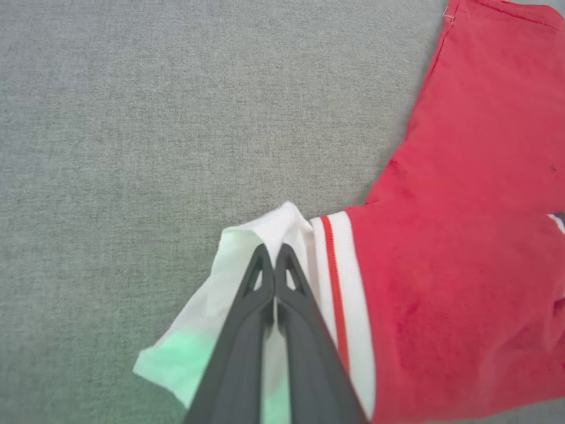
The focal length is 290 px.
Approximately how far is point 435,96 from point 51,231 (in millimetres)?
216

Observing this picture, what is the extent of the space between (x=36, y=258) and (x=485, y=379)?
193mm

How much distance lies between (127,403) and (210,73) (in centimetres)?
16.7

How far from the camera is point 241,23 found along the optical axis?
0.183 meters

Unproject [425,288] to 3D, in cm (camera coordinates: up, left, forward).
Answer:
(-3.2, -6.1, 12.2)

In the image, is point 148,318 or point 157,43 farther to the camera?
point 157,43

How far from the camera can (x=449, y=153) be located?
0.156 m

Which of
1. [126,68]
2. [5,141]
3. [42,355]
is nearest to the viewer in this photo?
[42,355]

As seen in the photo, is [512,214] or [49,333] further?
[512,214]

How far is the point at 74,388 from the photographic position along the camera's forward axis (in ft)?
0.357

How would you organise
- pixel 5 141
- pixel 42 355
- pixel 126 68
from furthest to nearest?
pixel 126 68, pixel 5 141, pixel 42 355

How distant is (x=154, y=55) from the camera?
16.4 centimetres

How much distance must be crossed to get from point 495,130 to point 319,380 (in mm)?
184

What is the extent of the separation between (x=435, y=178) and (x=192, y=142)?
0.128m

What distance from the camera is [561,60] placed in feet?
0.644

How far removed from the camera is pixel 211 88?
161mm

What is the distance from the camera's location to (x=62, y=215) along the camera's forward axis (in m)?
0.126

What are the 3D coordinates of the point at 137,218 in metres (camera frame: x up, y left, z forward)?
(-0.003, 0.067, 0.131)

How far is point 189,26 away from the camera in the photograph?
0.177 metres

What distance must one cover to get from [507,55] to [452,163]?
115 millimetres

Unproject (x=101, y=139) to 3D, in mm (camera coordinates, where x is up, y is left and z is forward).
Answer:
(37, 92, 141)

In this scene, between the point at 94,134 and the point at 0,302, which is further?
the point at 94,134

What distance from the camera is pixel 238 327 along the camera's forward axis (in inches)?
2.60
